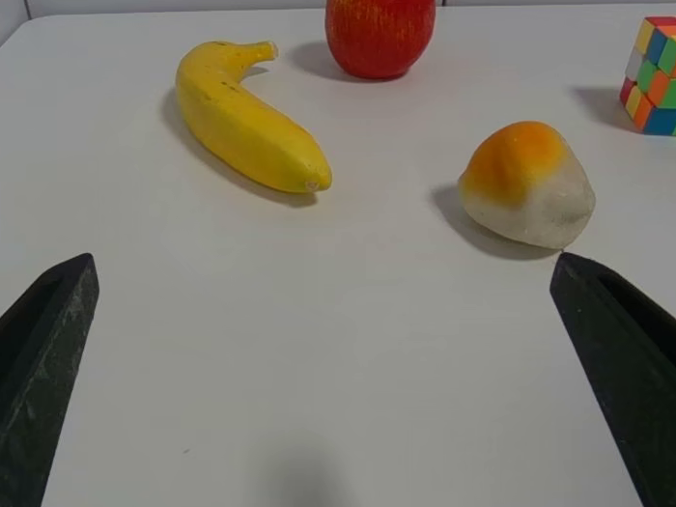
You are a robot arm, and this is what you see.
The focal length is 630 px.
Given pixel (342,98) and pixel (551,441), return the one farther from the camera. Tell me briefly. Pixel (342,98) is the farther one.
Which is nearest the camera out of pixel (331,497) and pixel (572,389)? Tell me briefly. pixel (331,497)
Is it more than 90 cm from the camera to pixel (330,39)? No
